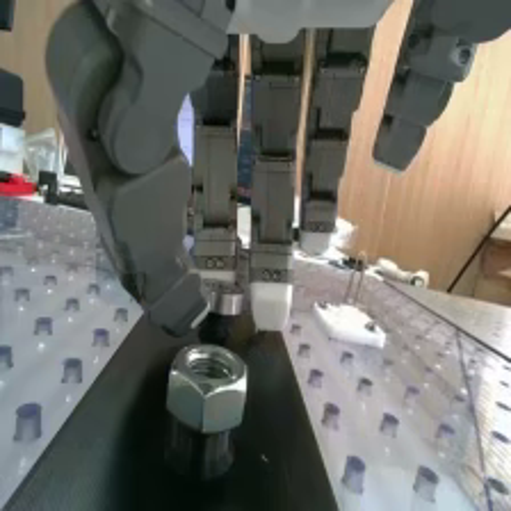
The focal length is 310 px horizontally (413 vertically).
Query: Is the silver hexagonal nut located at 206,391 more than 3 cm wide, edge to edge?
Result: no
